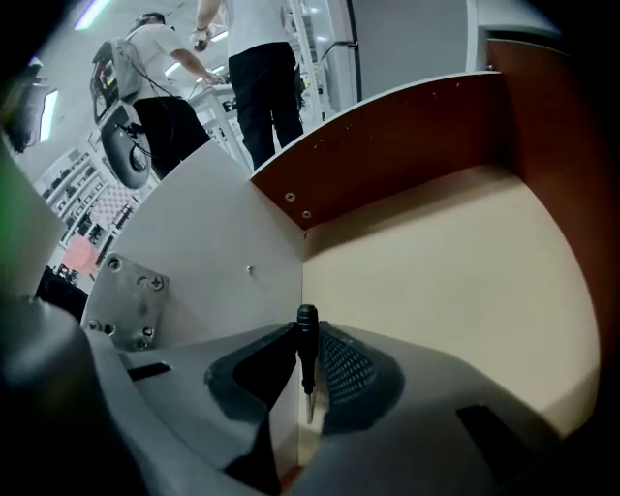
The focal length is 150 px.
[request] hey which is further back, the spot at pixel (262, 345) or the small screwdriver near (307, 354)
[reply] The small screwdriver near (307, 354).
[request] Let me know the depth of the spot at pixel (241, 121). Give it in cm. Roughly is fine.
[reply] 56 cm.
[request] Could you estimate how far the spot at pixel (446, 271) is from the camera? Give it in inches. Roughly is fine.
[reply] Around 4 in.
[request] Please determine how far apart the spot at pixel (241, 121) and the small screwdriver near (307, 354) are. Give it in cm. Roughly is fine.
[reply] About 93 cm.
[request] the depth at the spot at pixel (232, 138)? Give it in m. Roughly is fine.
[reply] Its depth is about 0.83 m.
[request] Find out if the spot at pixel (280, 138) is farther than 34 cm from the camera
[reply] Yes
